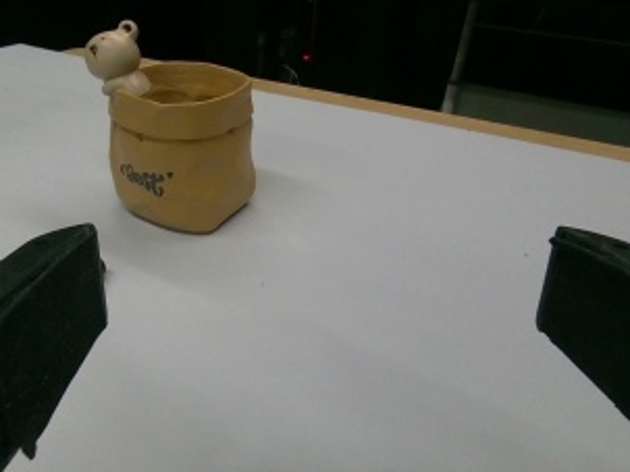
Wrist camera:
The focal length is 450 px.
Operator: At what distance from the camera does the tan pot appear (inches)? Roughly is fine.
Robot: around 9 inches
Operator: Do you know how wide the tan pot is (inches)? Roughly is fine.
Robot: around 3 inches
